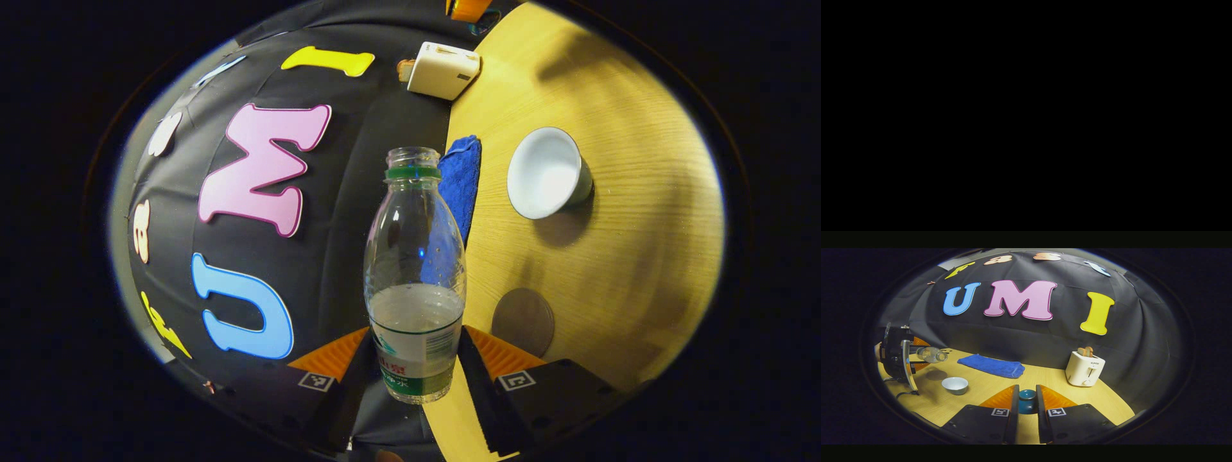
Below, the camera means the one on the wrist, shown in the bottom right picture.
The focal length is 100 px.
range the folded blue towel at 991,365 to the wooden table at 1045,381 (millimetres): 269
the white teacup at 955,385 ↔ the white toaster at 1084,369 distance (millimetres): 477
Distance (the dark teal teacup lid at 1027,401, the spot at pixel 1085,374) (millimetres): 326
the white toaster at 1084,369 camera depth (millimetres): 329
camera distance difference the folded blue towel at 991,365 vs the dark teal teacup lid at 1027,401 (millimetres): 339
more distant of the spot at pixel 1092,334 / the white teacup at 955,385: spot at pixel 1092,334
